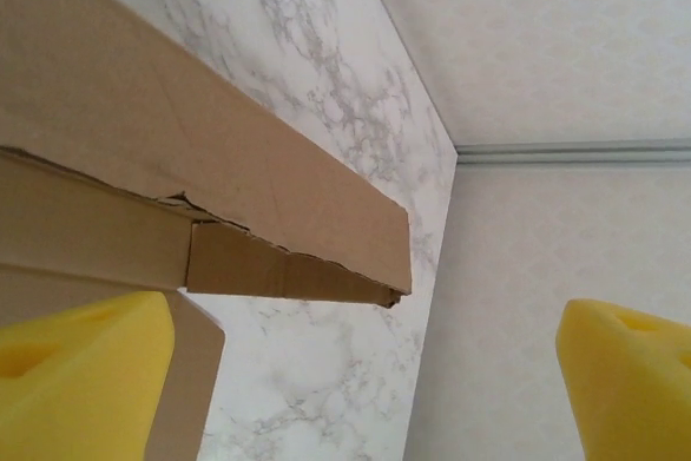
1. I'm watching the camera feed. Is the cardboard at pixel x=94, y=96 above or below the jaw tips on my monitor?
above
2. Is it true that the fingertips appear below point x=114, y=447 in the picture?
no
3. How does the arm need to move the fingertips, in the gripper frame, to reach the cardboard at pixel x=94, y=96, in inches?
2.3 inches left, 1.6 inches up, 0.9 inches forward
